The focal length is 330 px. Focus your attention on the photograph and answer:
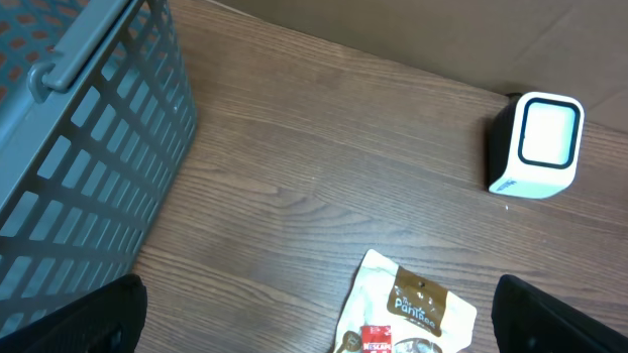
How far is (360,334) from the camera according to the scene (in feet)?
1.217

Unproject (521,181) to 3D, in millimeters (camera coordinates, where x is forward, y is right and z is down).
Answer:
(412, 263, 6)

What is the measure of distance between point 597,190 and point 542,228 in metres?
0.113

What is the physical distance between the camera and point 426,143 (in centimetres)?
47.5

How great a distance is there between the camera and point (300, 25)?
20.17 inches

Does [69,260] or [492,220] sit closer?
[69,260]

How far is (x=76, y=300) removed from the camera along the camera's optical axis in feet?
0.871

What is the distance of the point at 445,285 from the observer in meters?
0.415

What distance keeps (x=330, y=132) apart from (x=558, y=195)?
1.114 feet

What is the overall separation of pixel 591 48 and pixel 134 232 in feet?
1.881

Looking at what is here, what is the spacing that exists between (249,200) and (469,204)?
0.300 m

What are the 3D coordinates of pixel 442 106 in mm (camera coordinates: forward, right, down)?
(496, 195, -106)

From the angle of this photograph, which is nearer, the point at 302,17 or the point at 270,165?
the point at 270,165

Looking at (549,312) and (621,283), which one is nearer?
(549,312)

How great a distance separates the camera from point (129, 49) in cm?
22.9

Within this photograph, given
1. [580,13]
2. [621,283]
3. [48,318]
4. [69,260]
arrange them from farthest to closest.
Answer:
1. [621,283]
2. [580,13]
3. [69,260]
4. [48,318]

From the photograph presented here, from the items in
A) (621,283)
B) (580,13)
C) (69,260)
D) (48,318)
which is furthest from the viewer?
(621,283)

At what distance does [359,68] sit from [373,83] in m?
0.032

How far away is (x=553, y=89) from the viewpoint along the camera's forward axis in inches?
18.67

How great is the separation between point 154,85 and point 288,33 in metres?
0.293

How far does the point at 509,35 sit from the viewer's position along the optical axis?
0.421 m

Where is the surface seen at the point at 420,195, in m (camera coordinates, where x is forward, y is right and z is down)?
(0.450, 0.146, 0.026)

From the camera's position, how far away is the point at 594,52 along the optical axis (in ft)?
1.326
